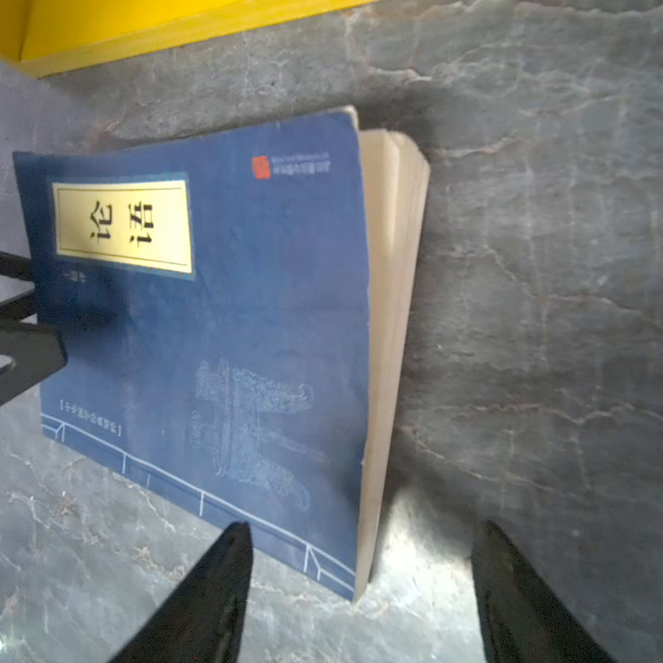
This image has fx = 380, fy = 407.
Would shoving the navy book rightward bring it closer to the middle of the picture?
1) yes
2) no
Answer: 1
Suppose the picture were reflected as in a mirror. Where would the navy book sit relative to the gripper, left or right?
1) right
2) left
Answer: 1
